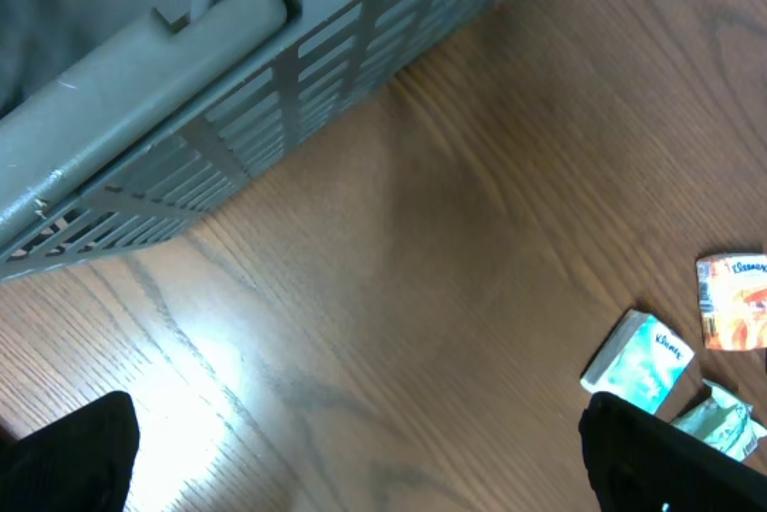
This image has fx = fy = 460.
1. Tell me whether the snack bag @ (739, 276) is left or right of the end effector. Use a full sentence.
The side of the gripper that the snack bag @ (739, 276) is on is the right.
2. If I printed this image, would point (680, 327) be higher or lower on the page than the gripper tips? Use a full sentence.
Point (680, 327) is higher in the image.
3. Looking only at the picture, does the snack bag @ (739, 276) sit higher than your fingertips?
Yes.
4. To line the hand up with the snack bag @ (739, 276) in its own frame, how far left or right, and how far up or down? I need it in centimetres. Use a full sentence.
In the tool frame, pointing the fingers straight at the snack bag @ (739, 276) calls for a shift of 29.8 cm right and 9.7 cm down.
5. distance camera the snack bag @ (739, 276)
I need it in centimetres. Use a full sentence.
In this image, the depth of the snack bag @ (739, 276) is roughly 35.4 cm.
